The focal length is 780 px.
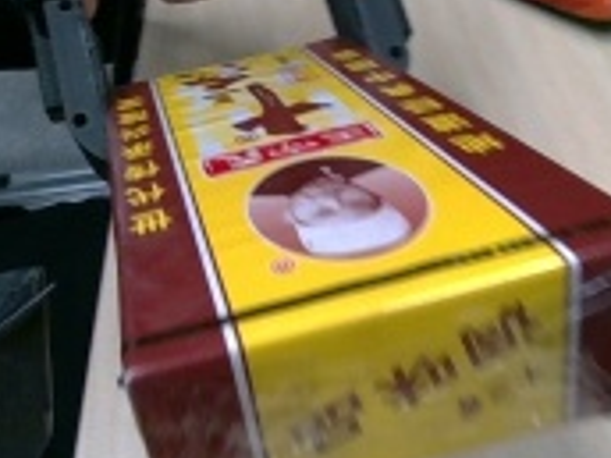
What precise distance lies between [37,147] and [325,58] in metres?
1.27

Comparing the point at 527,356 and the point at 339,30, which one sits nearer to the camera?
the point at 527,356

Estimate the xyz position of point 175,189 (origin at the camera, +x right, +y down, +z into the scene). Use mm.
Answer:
(-20, -6, 116)

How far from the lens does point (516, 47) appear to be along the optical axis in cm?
31.5

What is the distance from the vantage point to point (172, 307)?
8.9 cm

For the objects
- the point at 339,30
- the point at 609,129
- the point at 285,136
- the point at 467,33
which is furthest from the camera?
the point at 467,33

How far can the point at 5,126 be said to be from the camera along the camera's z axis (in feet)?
4.57

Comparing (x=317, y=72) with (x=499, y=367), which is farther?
(x=317, y=72)

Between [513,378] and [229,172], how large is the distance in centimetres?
5.2

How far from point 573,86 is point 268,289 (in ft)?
0.77

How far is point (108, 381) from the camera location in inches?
8.55

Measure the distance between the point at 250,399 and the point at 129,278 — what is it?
0.02m

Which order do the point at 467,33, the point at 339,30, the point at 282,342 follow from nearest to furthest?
1. the point at 282,342
2. the point at 339,30
3. the point at 467,33

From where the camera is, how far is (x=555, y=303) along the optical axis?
0.299ft

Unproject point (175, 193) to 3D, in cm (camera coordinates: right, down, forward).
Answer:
(-1.9, -0.5, 11.5)

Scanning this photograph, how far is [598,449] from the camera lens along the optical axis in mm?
188

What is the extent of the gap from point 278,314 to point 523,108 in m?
0.22

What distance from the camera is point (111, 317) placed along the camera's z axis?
23.3 centimetres

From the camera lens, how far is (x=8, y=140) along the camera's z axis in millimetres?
1364

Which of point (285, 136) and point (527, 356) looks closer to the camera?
point (527, 356)

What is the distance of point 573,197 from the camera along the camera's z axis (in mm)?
101

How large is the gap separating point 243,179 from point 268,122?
0.072 feet

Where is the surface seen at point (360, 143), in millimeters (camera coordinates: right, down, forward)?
(8, -13, 122)
